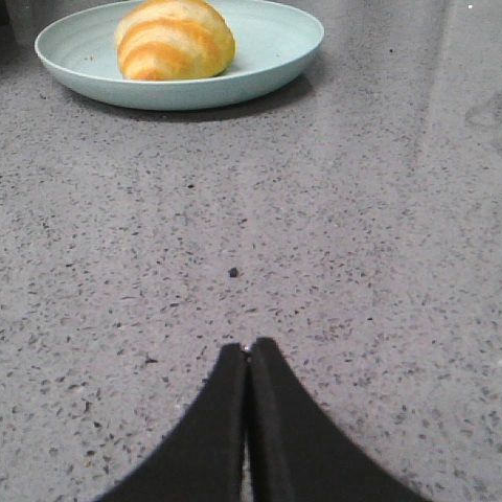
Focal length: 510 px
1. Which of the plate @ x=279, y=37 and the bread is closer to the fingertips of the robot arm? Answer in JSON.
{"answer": "bread"}
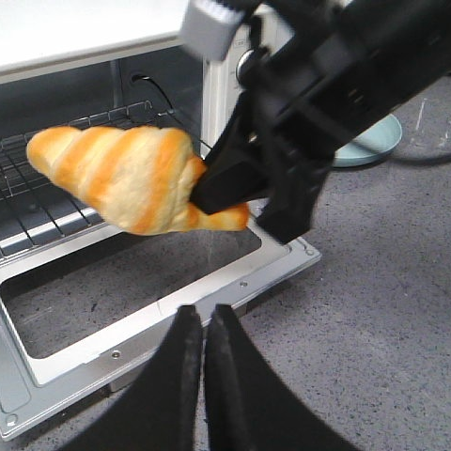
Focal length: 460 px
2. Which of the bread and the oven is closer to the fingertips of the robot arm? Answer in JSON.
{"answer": "bread"}
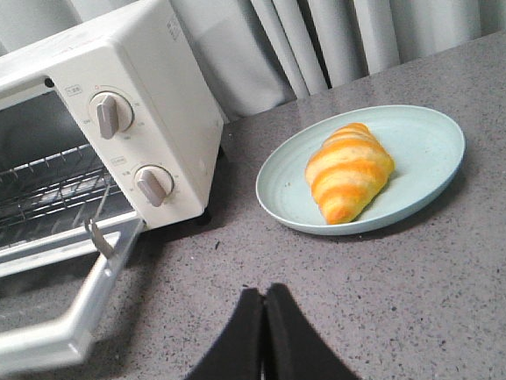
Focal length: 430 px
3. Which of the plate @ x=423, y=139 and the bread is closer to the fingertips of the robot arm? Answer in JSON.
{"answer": "bread"}
